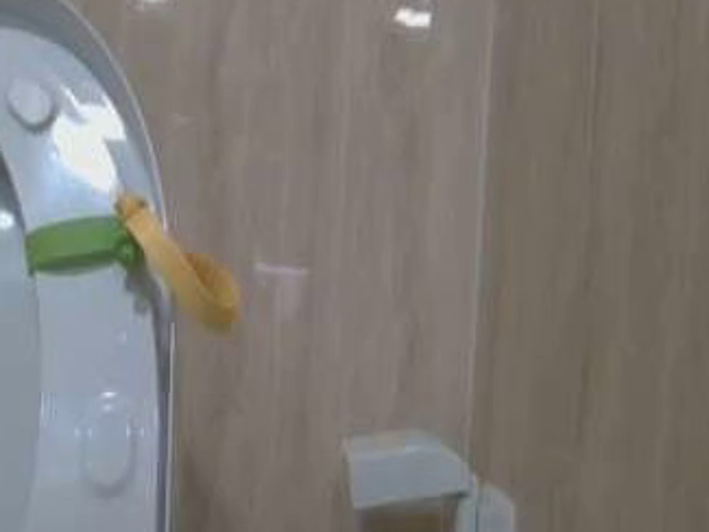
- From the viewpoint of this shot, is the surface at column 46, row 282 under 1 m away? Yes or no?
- yes
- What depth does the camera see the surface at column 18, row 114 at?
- Estimated at 51 cm.
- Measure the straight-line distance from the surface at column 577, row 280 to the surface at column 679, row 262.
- I get 14 cm.
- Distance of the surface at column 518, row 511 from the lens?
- Around 67 cm.
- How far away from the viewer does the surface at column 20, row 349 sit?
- Roughly 48 cm.
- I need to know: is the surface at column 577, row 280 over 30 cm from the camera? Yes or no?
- yes
